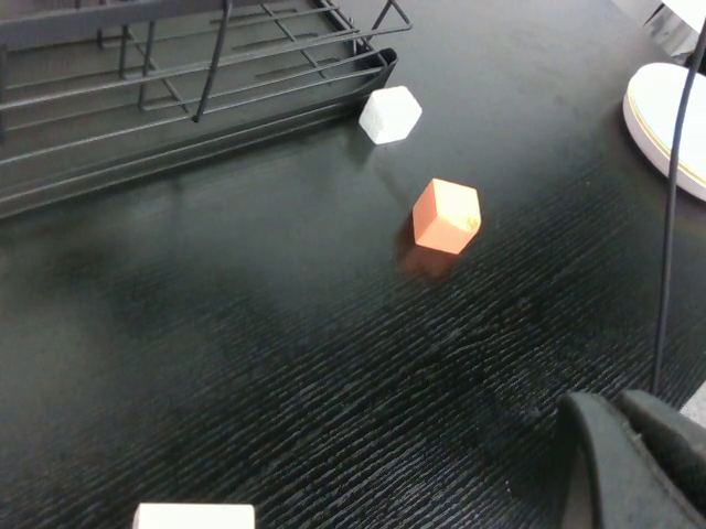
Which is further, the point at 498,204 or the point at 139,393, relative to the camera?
the point at 498,204

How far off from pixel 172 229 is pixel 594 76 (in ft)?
1.831

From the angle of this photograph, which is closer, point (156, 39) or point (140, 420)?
point (140, 420)

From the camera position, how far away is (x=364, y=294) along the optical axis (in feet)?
1.500

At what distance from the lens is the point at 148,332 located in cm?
38.1

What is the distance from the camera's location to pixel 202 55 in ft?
1.726

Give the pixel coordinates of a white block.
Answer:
[193,516]

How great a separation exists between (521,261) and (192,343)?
0.906 feet

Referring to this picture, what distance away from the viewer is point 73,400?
1.129 ft

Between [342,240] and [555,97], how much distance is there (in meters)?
0.358

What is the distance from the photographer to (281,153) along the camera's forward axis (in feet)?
1.672

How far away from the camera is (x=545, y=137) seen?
656 millimetres

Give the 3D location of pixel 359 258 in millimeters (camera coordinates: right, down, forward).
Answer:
(7, -11, 480)

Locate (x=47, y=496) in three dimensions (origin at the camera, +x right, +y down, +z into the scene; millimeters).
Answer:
(-140, 104, 314)

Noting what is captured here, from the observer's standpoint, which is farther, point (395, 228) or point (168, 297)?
point (395, 228)

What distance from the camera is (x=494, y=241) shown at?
53.9 cm

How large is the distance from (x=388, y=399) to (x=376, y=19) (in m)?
0.420

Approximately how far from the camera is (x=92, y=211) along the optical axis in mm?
417
